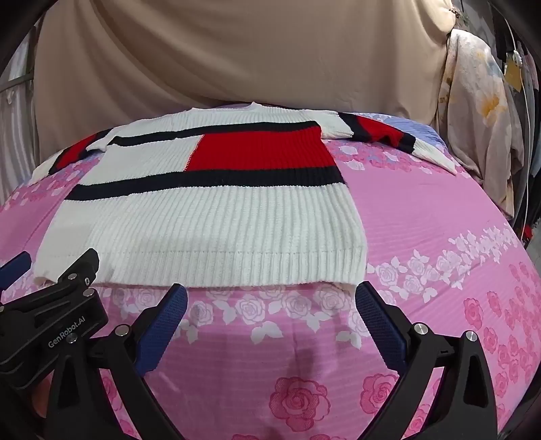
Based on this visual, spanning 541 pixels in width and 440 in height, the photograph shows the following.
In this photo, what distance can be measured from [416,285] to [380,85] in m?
0.529

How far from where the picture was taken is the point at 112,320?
0.380ft

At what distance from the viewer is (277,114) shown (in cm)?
41.9

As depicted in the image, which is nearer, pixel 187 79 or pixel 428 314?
pixel 428 314

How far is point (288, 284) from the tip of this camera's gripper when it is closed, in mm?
22

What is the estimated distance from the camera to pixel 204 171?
10.02 inches

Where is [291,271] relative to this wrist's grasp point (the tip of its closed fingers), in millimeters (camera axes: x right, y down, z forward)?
(14, -3, 25)

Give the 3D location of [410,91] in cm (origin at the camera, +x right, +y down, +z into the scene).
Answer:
(39.3, -38.5, 40.0)

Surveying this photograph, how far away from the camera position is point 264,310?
5.45 inches

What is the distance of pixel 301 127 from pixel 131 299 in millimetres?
382

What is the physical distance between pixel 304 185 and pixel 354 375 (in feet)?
0.635

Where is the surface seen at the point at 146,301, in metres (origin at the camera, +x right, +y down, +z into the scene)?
(-0.096, 0.057, 0.134)

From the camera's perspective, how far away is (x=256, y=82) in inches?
17.20

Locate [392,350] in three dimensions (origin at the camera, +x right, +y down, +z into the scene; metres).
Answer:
(0.050, 0.051, 0.064)

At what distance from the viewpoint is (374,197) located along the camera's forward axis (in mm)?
239

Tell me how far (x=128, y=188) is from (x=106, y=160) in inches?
5.99

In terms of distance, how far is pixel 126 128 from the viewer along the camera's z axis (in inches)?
15.58

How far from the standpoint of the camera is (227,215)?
0.196 meters

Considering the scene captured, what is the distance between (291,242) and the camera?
0.173 meters

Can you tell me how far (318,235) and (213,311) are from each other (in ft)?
0.346

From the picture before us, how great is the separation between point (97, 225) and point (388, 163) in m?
0.439

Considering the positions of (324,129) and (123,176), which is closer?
(123,176)

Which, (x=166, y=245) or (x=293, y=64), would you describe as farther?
(x=293, y=64)

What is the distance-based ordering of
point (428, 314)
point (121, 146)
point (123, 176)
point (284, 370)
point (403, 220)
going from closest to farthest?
1. point (284, 370)
2. point (428, 314)
3. point (403, 220)
4. point (123, 176)
5. point (121, 146)

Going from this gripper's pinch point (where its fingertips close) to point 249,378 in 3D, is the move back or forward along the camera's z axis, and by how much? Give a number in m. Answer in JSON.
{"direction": "back", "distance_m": 0.025}

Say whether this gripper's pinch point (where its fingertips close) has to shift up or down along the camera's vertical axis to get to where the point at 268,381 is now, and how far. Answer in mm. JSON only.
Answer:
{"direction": "down", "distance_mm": 58}

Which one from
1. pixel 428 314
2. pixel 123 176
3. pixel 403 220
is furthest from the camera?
pixel 123 176
